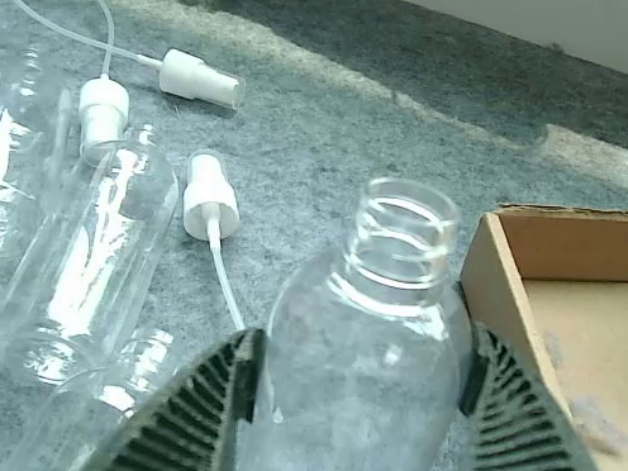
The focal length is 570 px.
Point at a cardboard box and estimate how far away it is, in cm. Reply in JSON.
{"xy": [589, 291], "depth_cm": 25.7}
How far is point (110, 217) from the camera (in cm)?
24.6
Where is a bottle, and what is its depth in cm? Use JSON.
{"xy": [361, 386], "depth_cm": 12.0}
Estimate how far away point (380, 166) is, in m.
0.297
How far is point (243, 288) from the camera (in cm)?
23.1
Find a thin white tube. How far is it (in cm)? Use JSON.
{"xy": [25, 9], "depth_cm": 34.4}
